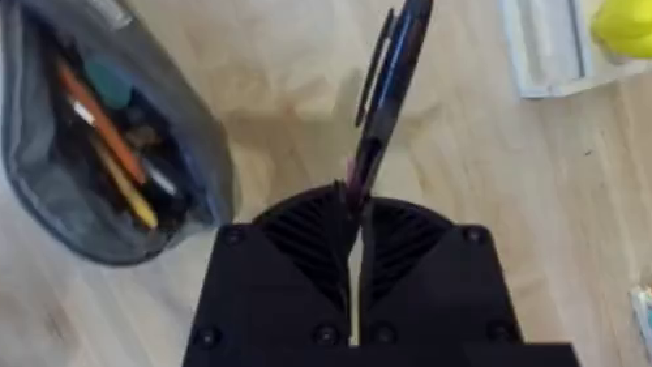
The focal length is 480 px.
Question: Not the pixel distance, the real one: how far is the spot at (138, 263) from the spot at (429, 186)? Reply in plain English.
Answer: Straight line: 255 millimeters.

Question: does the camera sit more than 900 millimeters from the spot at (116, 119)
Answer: No

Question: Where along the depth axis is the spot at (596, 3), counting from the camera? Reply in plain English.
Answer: It's roughly 393 millimeters from the lens.

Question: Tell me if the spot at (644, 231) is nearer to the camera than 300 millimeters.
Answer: No

